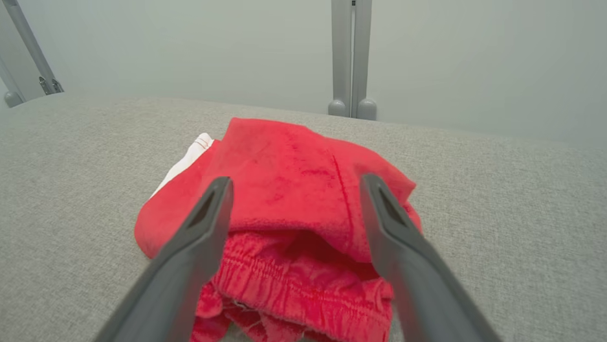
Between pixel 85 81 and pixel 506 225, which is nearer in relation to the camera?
pixel 506 225

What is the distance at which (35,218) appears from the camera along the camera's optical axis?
26.4cm

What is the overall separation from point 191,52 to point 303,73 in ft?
0.96

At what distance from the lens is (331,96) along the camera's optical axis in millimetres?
715

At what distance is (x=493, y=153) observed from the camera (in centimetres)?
31.2

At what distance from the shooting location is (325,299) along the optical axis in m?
0.15

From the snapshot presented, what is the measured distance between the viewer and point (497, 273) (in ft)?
0.67

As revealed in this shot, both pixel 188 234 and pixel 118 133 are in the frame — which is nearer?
pixel 188 234

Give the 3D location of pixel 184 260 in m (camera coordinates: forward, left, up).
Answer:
(0.075, 0.028, -0.021)

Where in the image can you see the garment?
(291, 187)

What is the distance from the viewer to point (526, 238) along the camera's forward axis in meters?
0.23

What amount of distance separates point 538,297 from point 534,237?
5.0 centimetres

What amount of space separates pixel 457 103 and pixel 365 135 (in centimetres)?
38.5

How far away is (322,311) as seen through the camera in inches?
5.70

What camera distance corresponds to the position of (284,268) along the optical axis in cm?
14.6

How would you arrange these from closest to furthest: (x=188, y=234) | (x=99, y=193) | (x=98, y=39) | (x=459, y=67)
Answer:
(x=188, y=234) → (x=99, y=193) → (x=459, y=67) → (x=98, y=39)

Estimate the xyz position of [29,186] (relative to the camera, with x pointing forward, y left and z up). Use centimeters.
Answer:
(30.2, 27.7, -1.6)

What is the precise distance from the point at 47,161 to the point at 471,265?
1.377 ft

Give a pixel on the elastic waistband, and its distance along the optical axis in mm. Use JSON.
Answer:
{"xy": [298, 291], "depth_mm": 145}
